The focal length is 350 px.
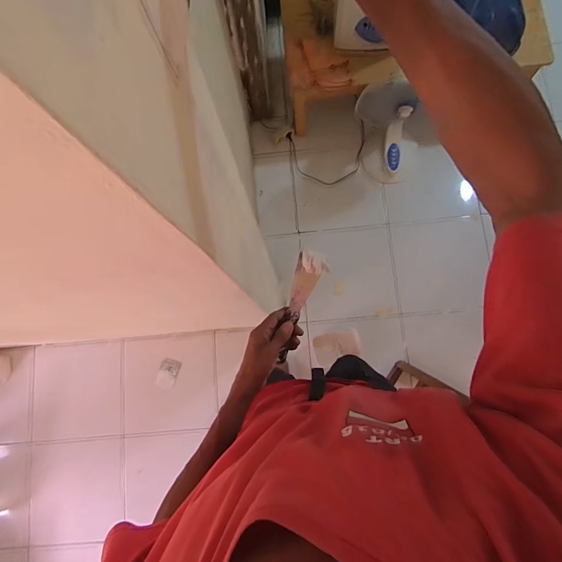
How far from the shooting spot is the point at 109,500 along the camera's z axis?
1477 millimetres

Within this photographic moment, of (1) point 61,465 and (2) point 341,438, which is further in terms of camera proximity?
(1) point 61,465

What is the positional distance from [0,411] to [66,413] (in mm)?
431

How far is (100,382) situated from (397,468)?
1566 millimetres

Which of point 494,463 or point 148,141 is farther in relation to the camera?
point 148,141

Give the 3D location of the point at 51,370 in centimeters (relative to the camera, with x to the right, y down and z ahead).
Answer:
(-99.8, 38.9, 153.1)

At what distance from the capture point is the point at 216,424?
1.628 ft

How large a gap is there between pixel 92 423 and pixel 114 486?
11.14 inches

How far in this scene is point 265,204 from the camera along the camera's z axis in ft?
5.331

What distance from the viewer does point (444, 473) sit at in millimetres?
219

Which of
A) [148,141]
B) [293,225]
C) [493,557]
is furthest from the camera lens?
[293,225]

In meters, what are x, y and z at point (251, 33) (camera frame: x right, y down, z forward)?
(-0.102, -0.873, 1.253)

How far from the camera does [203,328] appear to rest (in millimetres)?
1601

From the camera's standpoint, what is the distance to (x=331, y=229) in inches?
62.37

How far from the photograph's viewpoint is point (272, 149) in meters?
1.645

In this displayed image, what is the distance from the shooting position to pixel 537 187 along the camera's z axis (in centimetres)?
25.8

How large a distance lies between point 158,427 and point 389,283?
116.6 centimetres

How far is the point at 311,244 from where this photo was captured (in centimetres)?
157.9

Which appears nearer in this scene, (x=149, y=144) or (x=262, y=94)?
(x=149, y=144)

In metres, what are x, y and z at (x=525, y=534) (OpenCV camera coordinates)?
(0.117, 0.121, 0.164)

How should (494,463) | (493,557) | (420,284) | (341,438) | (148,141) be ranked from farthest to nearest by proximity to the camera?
(420,284) → (341,438) → (148,141) → (494,463) → (493,557)

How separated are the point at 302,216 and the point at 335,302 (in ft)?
1.388

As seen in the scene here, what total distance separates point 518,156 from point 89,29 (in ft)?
0.940
